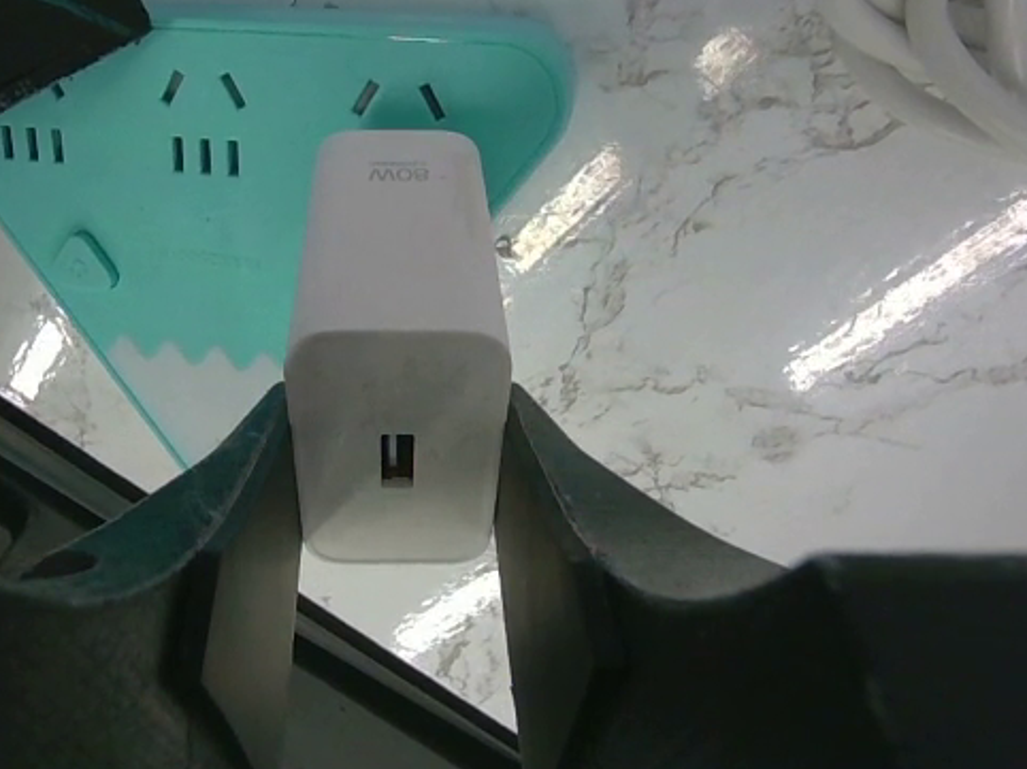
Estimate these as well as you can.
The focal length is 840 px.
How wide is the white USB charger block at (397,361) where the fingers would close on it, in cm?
Looks like 3.0 centimeters.
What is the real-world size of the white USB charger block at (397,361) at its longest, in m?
Looks like 0.073 meters.
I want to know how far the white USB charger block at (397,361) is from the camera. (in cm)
11.6 centimeters or so.
